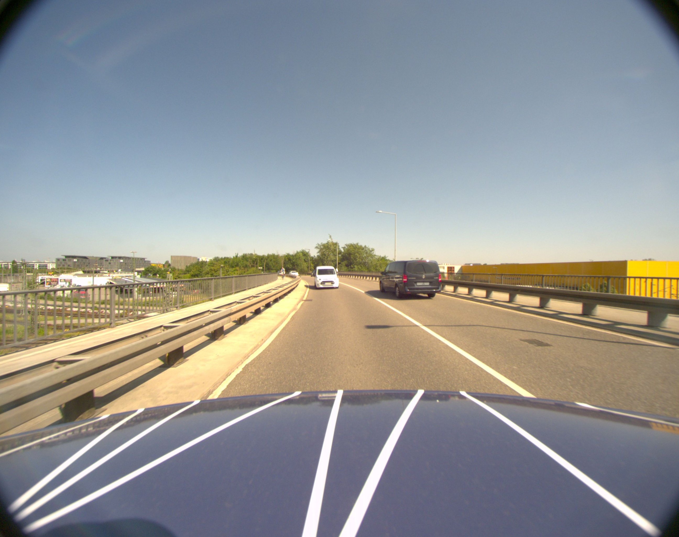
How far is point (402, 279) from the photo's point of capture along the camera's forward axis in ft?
34.7

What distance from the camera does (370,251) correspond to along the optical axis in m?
62.5

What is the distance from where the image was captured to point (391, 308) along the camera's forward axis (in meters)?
9.49

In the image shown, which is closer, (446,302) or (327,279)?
(446,302)

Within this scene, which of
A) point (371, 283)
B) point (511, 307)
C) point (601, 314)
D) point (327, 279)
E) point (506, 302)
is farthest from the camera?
point (371, 283)

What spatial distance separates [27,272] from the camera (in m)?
46.6

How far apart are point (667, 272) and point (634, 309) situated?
375 feet

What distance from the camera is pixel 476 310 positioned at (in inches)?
342

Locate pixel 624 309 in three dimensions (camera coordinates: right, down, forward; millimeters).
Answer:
(6386, 859, 5370)

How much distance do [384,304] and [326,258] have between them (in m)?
54.8

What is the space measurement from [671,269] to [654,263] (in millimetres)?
5563

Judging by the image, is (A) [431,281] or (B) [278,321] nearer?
(B) [278,321]

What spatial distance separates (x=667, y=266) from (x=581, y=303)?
114 m

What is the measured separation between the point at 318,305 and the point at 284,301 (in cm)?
171

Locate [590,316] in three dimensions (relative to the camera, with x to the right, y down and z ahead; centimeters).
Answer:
(660, 118, 630)

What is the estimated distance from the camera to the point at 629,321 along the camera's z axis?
245 inches

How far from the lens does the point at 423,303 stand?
914 cm

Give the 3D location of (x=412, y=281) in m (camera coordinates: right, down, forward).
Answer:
(2.91, 0.41, 9.62)

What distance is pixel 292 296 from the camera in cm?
1348

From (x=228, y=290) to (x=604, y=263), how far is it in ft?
372

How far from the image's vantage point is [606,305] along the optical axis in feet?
18.8

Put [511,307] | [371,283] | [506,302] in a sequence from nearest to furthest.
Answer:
[511,307] → [506,302] → [371,283]

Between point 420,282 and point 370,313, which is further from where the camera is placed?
point 420,282
